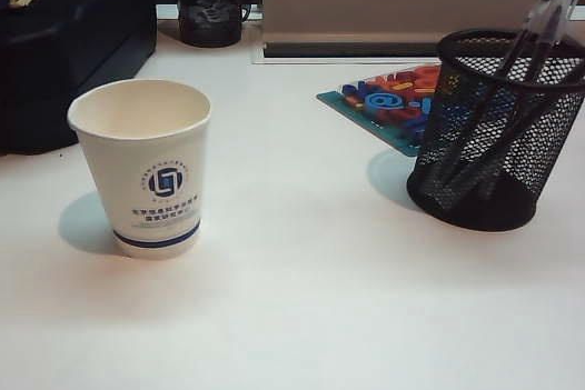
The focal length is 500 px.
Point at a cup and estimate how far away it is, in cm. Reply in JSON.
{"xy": [126, 155], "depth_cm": 24.6}
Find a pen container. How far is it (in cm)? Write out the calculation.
Location: (497, 130)
Edge pixels: (475, 229), (512, 62)
Apparent size = √((512 - 475)² + (229 - 62)²) = 171 px
Actual size ≈ 10.5 cm
Depth = focal length · actual size / apparent size = 500 · 10.5 / 171 = 30.7 cm
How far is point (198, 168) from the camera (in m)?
0.27
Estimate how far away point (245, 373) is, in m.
0.24
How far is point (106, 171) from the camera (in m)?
0.26
